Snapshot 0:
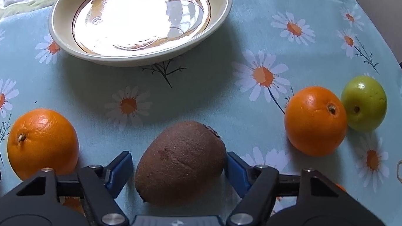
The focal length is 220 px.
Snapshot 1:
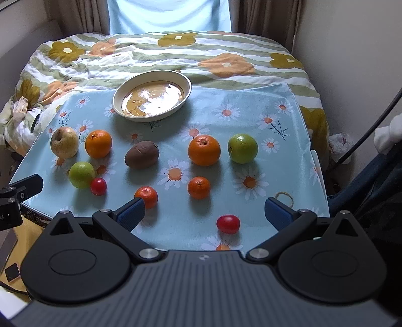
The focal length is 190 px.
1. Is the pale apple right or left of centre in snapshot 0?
right
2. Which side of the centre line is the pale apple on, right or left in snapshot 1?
left
